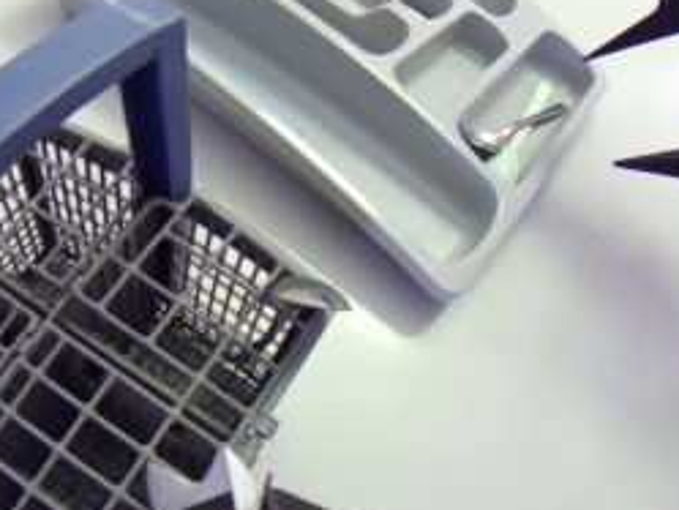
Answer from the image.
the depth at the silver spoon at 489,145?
The range from the camera to the silver spoon at 489,145 is 37.9 cm.

